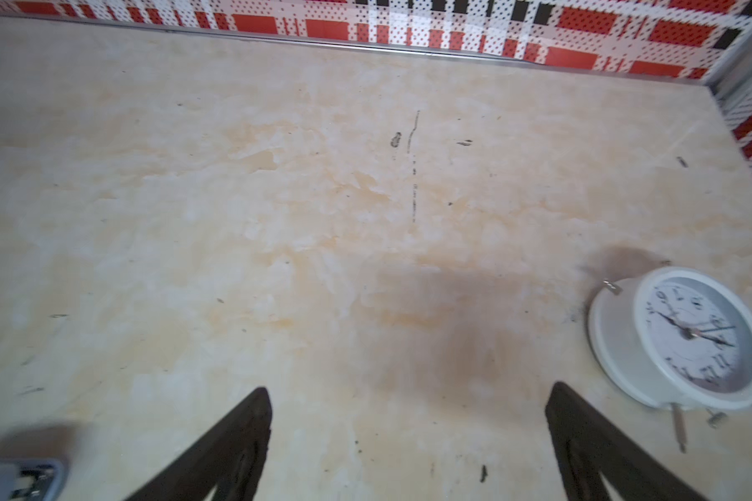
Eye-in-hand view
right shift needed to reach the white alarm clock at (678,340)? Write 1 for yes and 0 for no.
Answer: 1
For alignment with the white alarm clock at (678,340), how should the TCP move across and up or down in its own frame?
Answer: 6.9 in right / 1.8 in down
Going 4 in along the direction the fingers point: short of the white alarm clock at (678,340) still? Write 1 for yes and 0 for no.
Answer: 0
